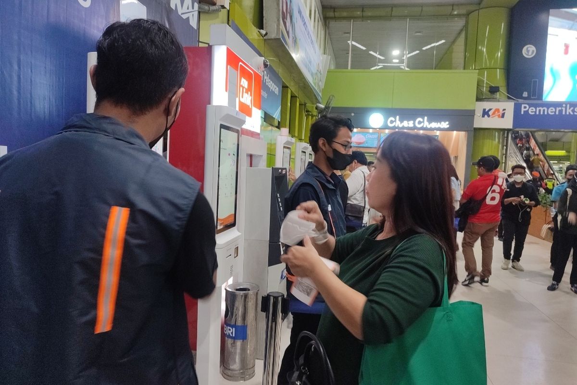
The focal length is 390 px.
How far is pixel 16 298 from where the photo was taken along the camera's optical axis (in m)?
0.76

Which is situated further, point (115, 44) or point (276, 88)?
point (276, 88)

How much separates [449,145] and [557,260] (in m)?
7.73

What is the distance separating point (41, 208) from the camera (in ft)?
2.47

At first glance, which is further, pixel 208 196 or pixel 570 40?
pixel 570 40

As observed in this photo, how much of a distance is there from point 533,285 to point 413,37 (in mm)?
9477

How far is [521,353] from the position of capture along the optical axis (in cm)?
338

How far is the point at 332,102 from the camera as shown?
33.9 ft

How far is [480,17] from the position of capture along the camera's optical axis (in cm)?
1025

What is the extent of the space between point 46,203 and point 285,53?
202 inches

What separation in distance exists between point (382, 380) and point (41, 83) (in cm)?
148

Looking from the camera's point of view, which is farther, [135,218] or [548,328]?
[548,328]

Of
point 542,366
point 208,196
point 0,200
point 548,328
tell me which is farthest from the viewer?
point 548,328

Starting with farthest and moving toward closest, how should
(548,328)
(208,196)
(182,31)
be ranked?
(548,328) > (182,31) > (208,196)

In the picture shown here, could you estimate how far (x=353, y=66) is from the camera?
15.5 meters

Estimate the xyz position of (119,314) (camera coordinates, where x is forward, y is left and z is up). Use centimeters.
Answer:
(78, 34, -24)

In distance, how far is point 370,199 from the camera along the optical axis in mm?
1246

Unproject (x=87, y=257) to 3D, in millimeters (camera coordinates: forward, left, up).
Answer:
(750, 384, -124)

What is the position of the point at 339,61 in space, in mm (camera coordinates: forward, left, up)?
(15477, -2019, 5167)

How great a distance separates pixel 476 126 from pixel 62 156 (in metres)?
10.5

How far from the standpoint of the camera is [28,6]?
132 cm

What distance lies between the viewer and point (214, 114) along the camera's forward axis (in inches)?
78.9

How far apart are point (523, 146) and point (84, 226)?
1167 cm
